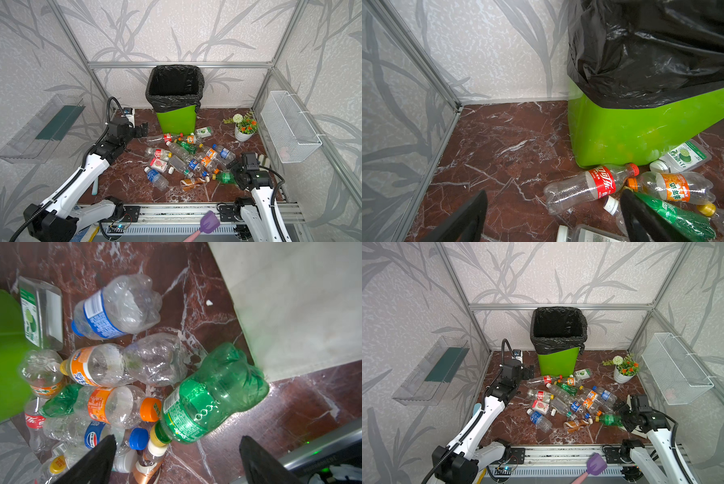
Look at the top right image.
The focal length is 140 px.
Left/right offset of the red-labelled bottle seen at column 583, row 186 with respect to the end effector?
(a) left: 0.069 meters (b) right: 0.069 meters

(b) right: 0.069 meters

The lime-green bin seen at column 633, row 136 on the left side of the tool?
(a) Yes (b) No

(b) No

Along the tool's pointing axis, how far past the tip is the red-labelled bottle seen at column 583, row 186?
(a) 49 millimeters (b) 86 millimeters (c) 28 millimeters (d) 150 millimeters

(d) 150 millimeters

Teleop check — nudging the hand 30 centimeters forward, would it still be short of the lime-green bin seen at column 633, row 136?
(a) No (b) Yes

(a) No

